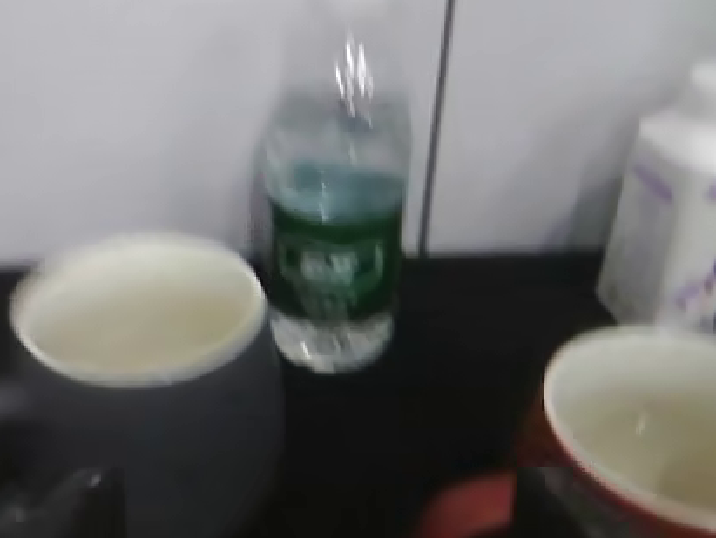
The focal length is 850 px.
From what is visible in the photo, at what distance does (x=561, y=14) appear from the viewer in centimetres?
41.8

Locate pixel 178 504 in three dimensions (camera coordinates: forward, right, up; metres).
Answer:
(0.257, -0.055, -0.072)

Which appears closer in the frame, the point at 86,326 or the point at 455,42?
the point at 86,326

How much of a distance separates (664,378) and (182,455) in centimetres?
14.9

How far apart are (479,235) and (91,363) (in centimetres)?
26.4

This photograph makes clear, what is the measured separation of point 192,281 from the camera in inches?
11.77

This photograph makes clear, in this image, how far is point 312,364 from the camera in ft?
1.221

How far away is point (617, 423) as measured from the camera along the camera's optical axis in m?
0.272

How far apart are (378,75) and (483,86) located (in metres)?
0.102

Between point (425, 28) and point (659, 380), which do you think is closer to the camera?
point (659, 380)

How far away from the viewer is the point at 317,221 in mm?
340

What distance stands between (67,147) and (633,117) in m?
0.283

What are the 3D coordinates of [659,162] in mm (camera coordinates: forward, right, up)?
(386, 130, 46)

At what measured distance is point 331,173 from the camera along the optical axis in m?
0.335

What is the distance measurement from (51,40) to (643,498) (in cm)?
31.5

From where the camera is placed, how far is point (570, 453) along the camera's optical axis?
0.742 feet

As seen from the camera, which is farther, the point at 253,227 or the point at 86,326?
the point at 253,227

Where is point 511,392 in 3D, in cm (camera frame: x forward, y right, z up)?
(36.8, 6.5, -5.3)

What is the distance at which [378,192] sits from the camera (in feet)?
1.119

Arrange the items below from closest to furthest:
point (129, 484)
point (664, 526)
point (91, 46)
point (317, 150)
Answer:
point (664, 526) → point (129, 484) → point (317, 150) → point (91, 46)

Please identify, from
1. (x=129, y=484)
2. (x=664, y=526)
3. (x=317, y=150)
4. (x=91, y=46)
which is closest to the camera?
(x=664, y=526)

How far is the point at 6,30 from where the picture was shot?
38.2cm

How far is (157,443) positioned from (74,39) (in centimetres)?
22.4
